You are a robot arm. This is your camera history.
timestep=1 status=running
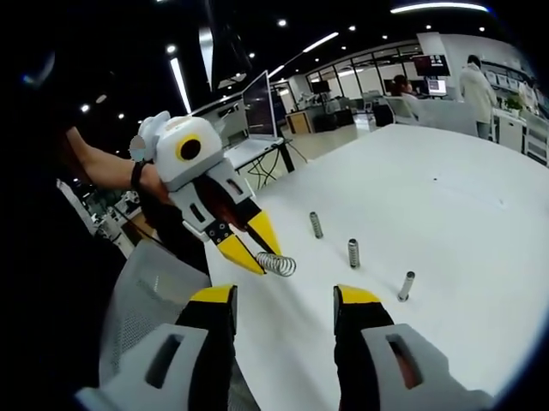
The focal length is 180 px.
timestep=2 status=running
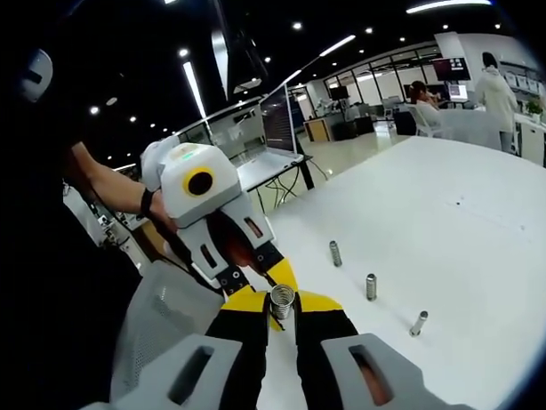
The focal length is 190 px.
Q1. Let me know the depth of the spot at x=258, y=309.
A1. The photo places the spot at x=258, y=309 at a depth of 0.09 m.

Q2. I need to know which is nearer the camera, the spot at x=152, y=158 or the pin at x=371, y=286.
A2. Between the spot at x=152, y=158 and the pin at x=371, y=286, the lens is nearest to the spot at x=152, y=158.

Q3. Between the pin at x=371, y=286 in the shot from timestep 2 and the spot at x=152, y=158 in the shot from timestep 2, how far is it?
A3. Straight-line distance, the spot at x=152, y=158 in the shot from timestep 2 to the pin at x=371, y=286 in the shot from timestep 2: 0.31 m.

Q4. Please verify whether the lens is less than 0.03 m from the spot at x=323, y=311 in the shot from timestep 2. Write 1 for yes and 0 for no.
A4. 0

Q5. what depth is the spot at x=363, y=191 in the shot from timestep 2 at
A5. The depth of the spot at x=363, y=191 in the shot from timestep 2 is 0.55 m.

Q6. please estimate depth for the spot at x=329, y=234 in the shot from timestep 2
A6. Relative to the camera, the spot at x=329, y=234 in the shot from timestep 2 sits at a depth of 0.44 m.

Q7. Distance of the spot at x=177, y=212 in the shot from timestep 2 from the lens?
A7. In camera coordinates, the spot at x=177, y=212 in the shot from timestep 2 has a depth of 0.15 m.

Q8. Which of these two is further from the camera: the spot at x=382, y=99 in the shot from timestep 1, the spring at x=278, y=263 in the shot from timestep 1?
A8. Measured from the camera, the farther of the spot at x=382, y=99 in the shot from timestep 1 and the spring at x=278, y=263 in the shot from timestep 1 is the spot at x=382, y=99 in the shot from timestep 1.

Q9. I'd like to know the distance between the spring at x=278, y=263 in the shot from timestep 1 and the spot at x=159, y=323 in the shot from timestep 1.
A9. Going straight from the spring at x=278, y=263 in the shot from timestep 1 to the spot at x=159, y=323 in the shot from timestep 1 covers 0.24 m.

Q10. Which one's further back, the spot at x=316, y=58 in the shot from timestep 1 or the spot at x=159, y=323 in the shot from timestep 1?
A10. In terms of distance to the camera, between the spot at x=316, y=58 in the shot from timestep 1 and the spot at x=159, y=323 in the shot from timestep 1 the larger belongs to the spot at x=316, y=58 in the shot from timestep 1.

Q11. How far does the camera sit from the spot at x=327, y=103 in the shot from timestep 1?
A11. The scene depth at the spot at x=327, y=103 in the shot from timestep 1 is 4.62 m.

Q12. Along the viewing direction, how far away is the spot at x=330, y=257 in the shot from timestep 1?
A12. The camera sees the spot at x=330, y=257 in the shot from timestep 1 at a depth of 0.31 m.

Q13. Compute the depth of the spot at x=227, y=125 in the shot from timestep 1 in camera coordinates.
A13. The z-distance from the camera to the spot at x=227, y=125 in the shot from timestep 1 is 5.38 m.

